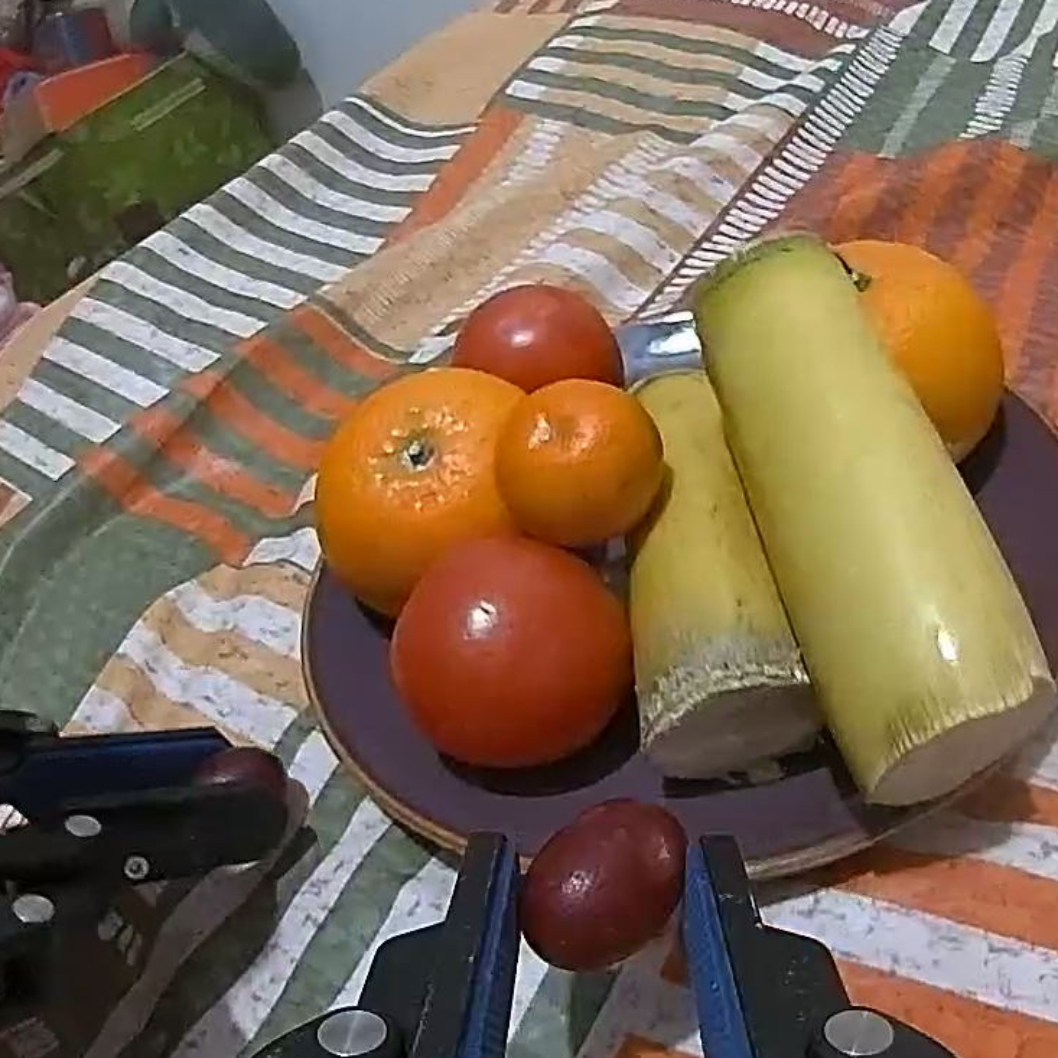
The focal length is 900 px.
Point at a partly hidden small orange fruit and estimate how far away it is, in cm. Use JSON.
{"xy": [582, 458], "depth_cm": 17.0}
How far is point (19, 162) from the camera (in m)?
1.110
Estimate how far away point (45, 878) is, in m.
0.127
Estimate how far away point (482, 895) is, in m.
0.102
